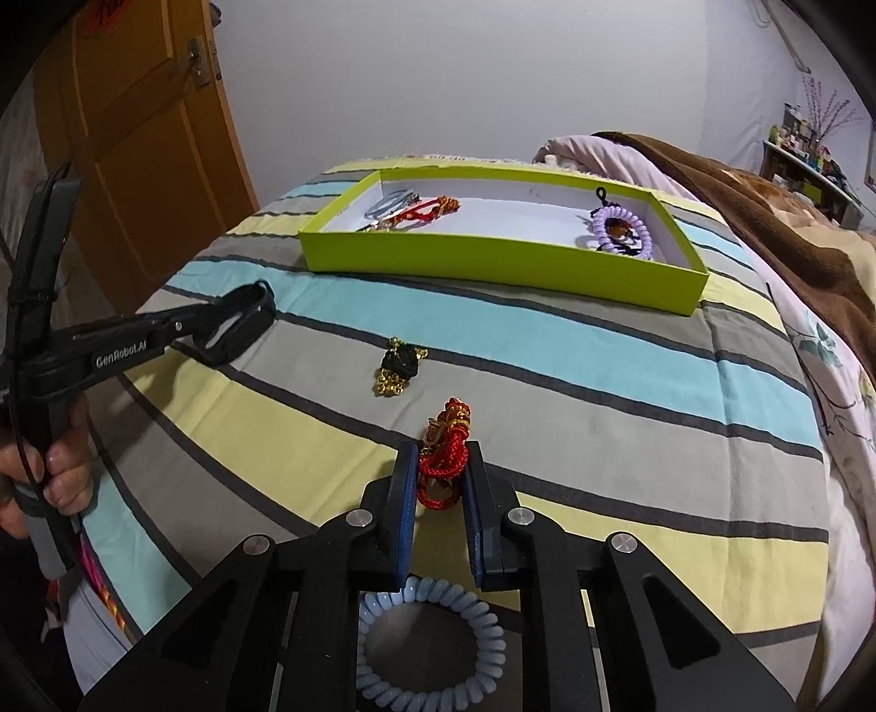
If you had to point to where the striped cloth at (673,431) isn't, would you point right or left of centre?
A. right
B. left
B.

If I flick the striped cloth at (673,431) sideways toward whichever left-or-right border of the image is farthest, does it go left or right?
A. left
B. right
A.

